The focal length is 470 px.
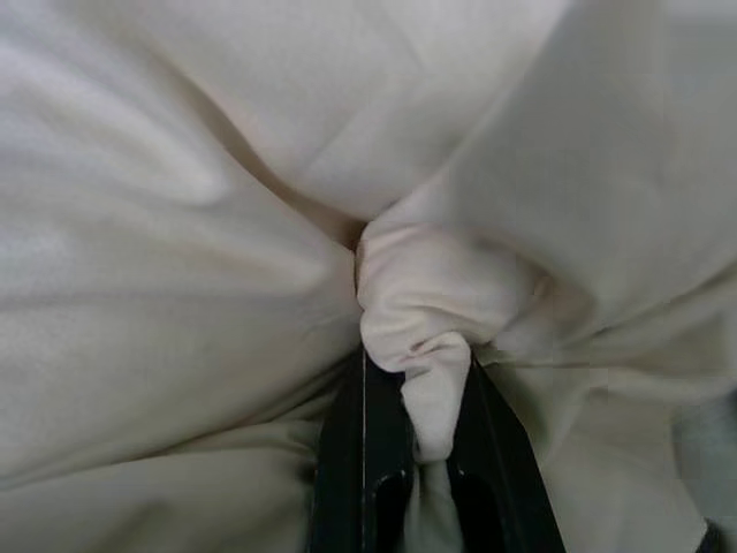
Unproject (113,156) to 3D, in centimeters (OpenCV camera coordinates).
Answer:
(-3.4, -1.5, 6.3)

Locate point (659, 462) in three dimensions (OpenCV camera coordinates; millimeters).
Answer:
(58, 39, 92)

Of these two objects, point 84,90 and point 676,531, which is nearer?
point 84,90

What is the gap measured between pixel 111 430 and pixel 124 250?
26mm

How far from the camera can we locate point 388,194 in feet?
0.249

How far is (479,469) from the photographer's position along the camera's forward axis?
6.6cm

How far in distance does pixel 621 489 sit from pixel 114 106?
0.341 feet

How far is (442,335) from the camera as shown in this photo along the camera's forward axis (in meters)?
0.075

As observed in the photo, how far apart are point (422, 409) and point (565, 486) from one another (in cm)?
3.4

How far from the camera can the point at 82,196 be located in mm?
64

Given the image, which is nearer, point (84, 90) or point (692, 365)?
point (84, 90)

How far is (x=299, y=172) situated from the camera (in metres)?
0.072

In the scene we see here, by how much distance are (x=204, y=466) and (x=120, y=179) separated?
43 mm

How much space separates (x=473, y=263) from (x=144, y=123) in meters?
0.052

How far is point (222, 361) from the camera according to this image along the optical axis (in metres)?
0.075

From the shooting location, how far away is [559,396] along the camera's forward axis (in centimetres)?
8.3

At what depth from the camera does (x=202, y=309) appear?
72mm

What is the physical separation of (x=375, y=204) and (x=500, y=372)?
0.125ft

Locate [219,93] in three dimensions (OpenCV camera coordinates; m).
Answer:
(-0.020, -0.023, 0.064)

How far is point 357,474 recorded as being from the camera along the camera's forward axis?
0.065 metres

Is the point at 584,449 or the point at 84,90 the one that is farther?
the point at 584,449
